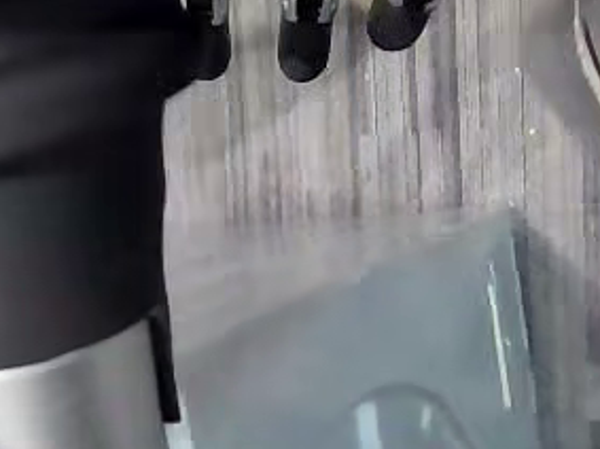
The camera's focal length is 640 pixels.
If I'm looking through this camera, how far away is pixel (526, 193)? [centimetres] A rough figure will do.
61 cm
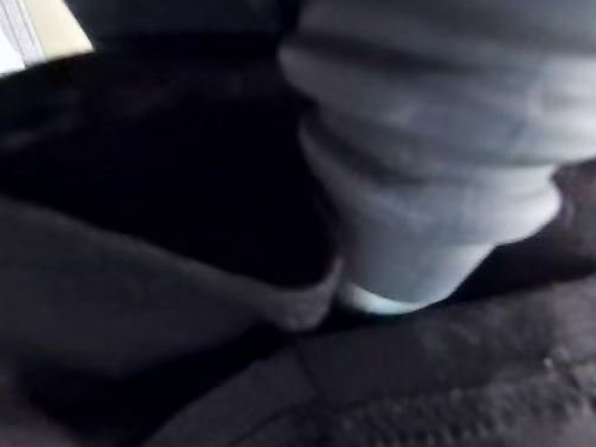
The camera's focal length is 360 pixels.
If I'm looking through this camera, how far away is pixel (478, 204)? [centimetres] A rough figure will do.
7 cm
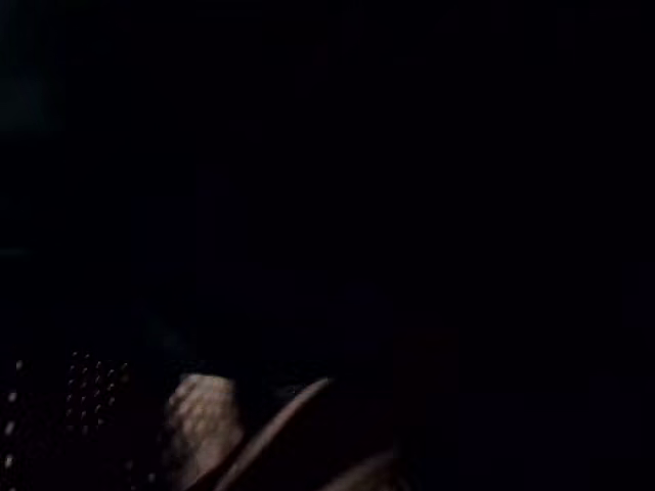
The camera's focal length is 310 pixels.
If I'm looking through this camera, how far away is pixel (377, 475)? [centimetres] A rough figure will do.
6 cm
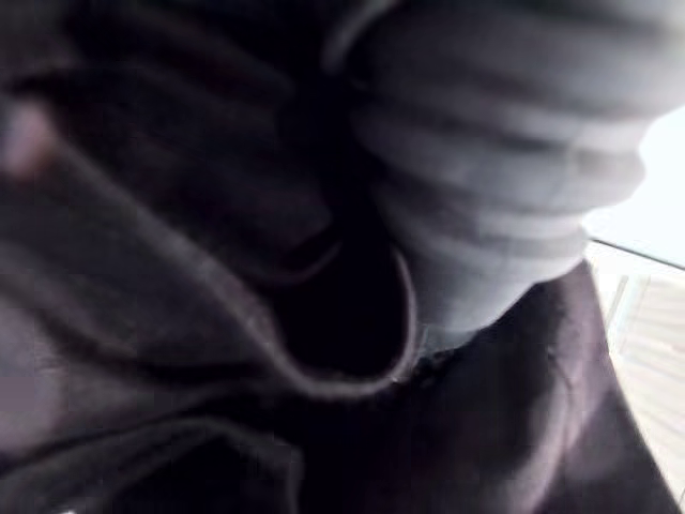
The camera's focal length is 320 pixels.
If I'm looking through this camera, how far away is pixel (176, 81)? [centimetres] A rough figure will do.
8 cm
